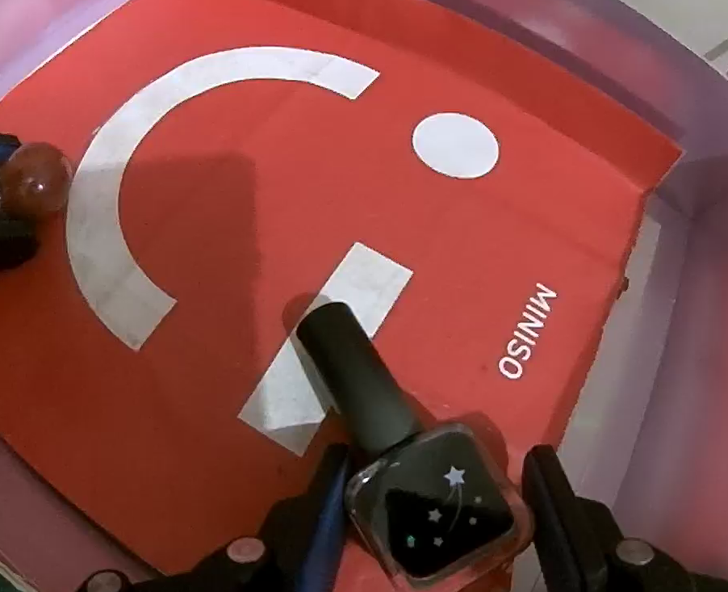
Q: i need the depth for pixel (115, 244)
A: 14.6 centimetres
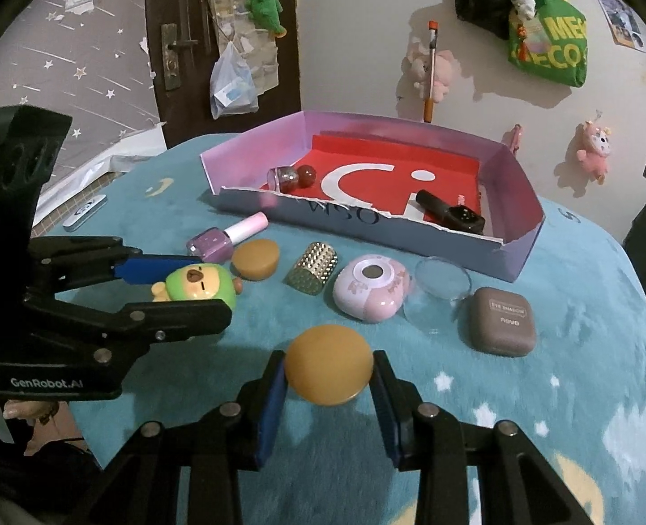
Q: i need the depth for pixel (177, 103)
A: 73.6 centimetres
